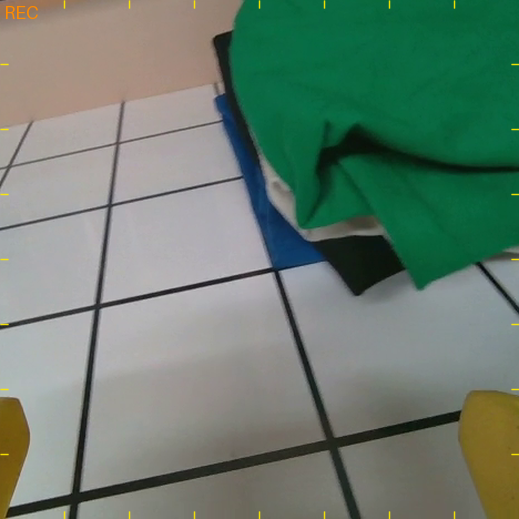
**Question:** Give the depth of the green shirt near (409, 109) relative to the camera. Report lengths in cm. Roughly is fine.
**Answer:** About 18 cm from the camera.

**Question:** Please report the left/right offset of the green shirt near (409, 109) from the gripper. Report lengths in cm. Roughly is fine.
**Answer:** Probably 7 cm right.

